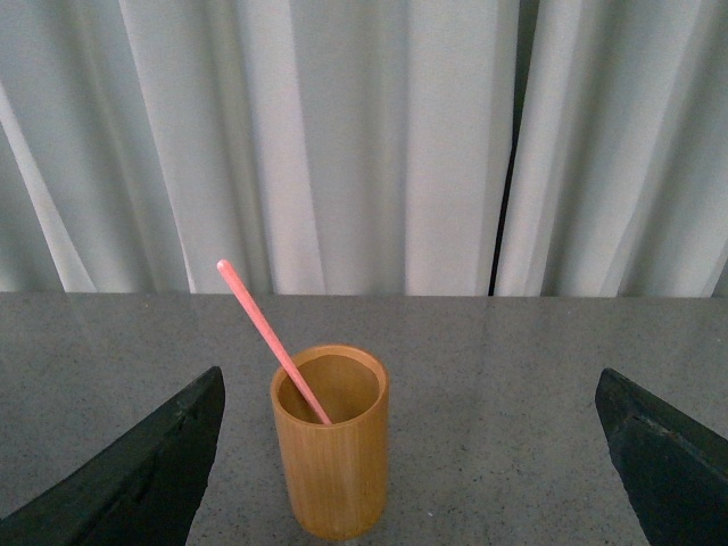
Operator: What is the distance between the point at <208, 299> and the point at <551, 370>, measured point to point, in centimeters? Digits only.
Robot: 45.6
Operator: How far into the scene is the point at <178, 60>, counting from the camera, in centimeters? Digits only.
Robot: 49.4
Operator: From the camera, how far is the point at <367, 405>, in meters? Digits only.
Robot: 0.345
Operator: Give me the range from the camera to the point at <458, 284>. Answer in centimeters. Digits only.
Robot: 63.8
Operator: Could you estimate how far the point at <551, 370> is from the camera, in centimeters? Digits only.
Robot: 50.5
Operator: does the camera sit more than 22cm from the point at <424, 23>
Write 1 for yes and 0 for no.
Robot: 1
